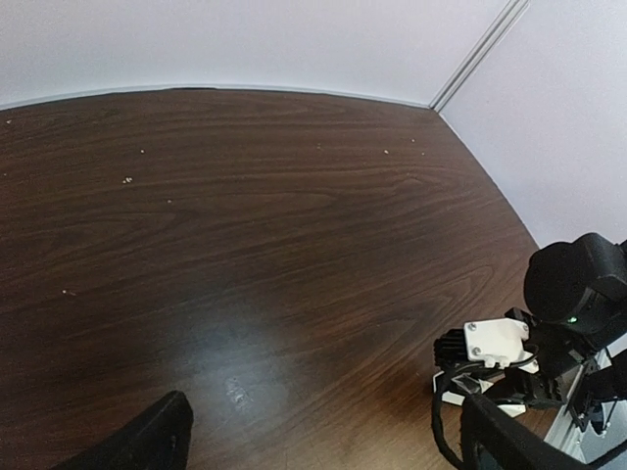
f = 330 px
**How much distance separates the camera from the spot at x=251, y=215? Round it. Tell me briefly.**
36 cm or so.

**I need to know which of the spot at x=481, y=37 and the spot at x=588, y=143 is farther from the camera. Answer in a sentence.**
I think the spot at x=481, y=37.

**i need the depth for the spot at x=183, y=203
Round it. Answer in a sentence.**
It's about 33 cm away.

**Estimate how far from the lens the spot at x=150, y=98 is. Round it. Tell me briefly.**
Close to 39 cm.

